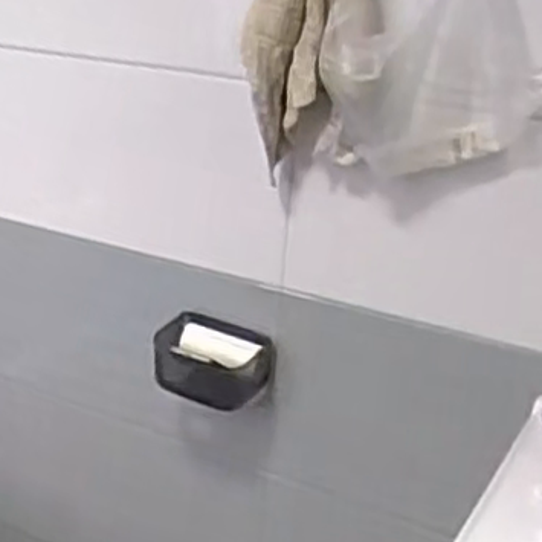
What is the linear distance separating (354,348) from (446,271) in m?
0.17

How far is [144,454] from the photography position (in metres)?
1.55

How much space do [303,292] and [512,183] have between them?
0.32 m

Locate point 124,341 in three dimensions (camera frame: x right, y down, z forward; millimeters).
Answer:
(-231, 110, 1552)

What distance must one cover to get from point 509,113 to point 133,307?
64.7 cm

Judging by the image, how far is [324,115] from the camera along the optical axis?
121.8 cm

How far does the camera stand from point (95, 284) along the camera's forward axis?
1522 millimetres

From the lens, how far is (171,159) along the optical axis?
62.28 inches

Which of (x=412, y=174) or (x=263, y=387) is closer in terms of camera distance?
(x=412, y=174)

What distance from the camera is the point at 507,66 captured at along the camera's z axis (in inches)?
45.27

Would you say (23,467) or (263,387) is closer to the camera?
(263,387)

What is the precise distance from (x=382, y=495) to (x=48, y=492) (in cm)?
63.2

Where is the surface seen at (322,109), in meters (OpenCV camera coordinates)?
(0.064, -0.200, 1.210)

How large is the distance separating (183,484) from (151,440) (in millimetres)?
82

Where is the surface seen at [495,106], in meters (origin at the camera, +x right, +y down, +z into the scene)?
(0.263, -0.195, 1.168)

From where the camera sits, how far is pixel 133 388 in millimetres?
1550

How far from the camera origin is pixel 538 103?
3.767 feet

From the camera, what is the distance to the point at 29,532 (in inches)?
68.98

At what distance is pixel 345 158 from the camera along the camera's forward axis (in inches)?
48.90

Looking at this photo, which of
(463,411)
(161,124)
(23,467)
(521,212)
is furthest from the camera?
(23,467)

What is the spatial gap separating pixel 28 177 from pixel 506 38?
2.863ft

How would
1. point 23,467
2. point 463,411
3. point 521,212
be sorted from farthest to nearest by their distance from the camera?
point 23,467 → point 463,411 → point 521,212
